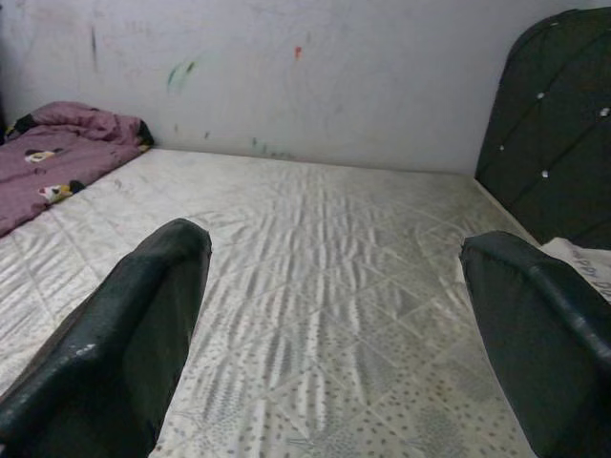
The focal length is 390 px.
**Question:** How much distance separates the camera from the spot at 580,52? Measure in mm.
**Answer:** around 948 millimetres

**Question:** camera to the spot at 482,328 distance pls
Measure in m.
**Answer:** around 0.096 metres

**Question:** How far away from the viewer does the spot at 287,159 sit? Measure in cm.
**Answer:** around 152.7 centimetres

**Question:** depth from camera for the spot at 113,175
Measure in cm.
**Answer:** around 125.5 centimetres

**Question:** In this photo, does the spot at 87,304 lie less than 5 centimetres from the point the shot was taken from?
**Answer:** nope

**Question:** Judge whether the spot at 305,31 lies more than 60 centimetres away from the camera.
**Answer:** yep

